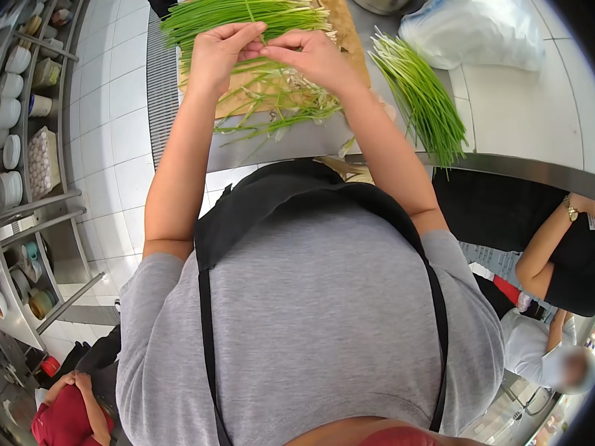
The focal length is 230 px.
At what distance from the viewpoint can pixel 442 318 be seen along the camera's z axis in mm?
138

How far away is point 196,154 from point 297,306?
0.20 m

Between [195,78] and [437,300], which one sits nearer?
[437,300]

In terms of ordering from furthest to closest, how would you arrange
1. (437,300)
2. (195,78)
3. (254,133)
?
1. (254,133)
2. (195,78)
3. (437,300)

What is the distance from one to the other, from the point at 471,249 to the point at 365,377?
1.57 meters

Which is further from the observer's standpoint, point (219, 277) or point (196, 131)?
point (196, 131)

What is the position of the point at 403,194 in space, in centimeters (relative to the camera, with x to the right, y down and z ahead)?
(13.8, -3.7, 27.2)

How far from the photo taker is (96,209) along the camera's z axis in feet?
3.57

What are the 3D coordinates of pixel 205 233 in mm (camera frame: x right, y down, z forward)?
(-88, 10, 209)

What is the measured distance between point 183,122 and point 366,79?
0.35m

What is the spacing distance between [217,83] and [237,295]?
0.21 m

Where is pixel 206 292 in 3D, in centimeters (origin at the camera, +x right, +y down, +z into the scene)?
(-6.9, 5.3, 15.8)

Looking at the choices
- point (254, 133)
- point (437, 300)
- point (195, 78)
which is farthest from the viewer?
point (254, 133)

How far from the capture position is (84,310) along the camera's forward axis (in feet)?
4.28

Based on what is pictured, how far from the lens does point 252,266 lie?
177 mm

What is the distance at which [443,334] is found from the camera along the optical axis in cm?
12.9

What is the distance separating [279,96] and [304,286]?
32.3 centimetres

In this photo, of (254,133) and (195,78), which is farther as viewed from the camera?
(254,133)

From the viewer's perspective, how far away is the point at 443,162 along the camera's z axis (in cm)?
43.0

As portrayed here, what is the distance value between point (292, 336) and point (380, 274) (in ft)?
0.28

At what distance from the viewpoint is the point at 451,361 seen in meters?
0.12

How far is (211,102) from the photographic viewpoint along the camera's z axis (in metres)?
0.21

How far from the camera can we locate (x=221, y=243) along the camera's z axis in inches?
7.43
